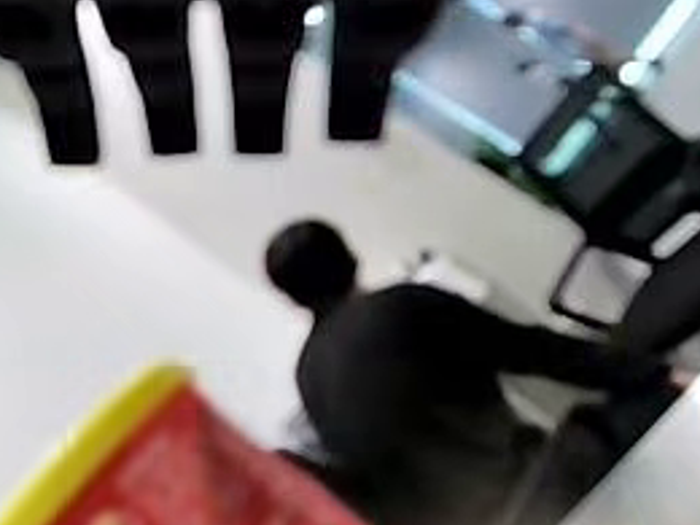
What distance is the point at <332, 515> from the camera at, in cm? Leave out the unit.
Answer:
15.0
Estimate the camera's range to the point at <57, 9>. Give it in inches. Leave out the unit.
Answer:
4.3
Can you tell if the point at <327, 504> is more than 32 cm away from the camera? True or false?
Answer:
False.
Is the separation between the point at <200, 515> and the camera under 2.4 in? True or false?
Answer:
False.
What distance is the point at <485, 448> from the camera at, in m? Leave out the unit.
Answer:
1.263
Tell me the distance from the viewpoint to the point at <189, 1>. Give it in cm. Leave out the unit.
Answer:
7.2
